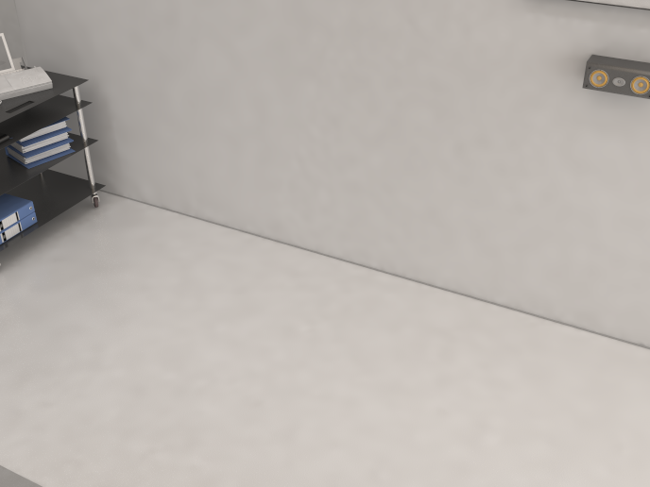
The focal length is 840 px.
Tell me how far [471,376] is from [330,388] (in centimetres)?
68

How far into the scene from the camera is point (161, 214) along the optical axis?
17.5ft

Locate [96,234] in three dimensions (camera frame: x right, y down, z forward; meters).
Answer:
(-1.41, -0.06, 5.13)

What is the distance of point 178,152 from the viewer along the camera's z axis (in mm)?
5102

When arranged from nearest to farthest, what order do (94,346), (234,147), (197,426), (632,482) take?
1. (632,482)
2. (197,426)
3. (94,346)
4. (234,147)

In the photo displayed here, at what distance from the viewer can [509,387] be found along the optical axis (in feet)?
12.9

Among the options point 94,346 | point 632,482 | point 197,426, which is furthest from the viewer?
point 94,346

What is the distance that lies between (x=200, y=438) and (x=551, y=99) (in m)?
2.18

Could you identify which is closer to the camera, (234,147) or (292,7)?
(292,7)

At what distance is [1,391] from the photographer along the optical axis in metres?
3.93

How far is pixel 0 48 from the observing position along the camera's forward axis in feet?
16.8

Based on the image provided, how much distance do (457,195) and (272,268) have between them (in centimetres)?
117

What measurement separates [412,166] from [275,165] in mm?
857

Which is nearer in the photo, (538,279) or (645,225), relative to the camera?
(645,225)

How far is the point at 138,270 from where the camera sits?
15.7 ft

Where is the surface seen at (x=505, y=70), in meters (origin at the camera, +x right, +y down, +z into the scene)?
(0.83, -0.79, 3.85)

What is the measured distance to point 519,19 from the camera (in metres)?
3.71

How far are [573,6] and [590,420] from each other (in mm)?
1809

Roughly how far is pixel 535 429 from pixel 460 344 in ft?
2.09

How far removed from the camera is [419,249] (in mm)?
4573

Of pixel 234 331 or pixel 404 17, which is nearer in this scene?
pixel 404 17

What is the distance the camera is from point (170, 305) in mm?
4505

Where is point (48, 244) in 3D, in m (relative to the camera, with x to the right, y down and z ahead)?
(-1.67, 0.01, 5.03)
